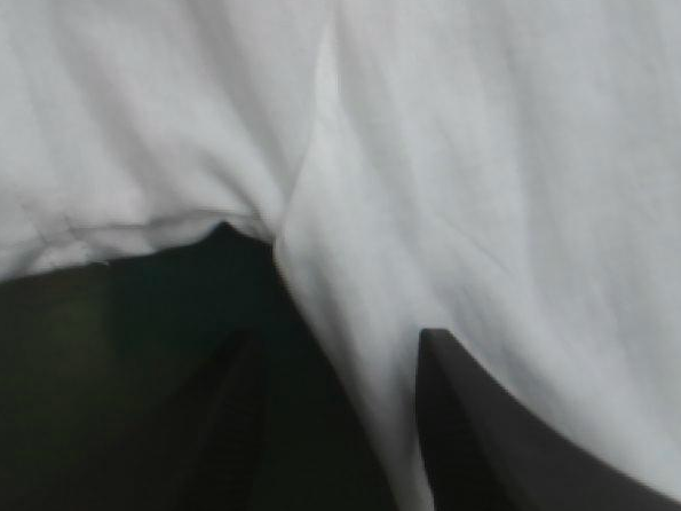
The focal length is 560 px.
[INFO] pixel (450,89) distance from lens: 119 mm
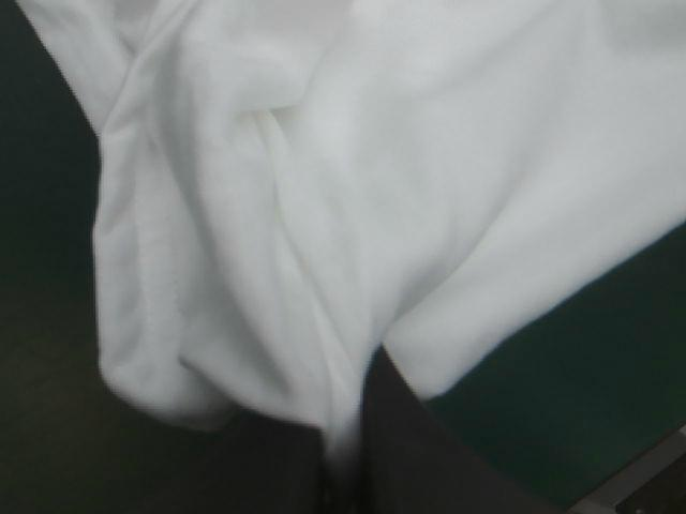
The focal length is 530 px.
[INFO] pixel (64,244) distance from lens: 202 mm
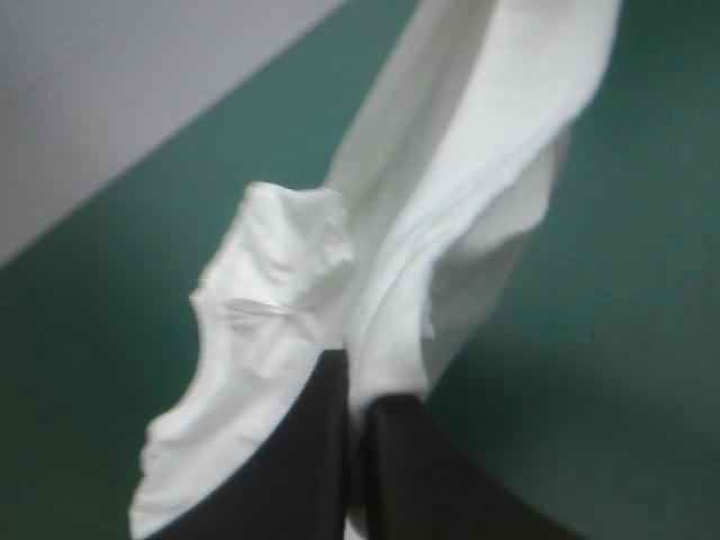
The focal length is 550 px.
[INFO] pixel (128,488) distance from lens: 495 mm
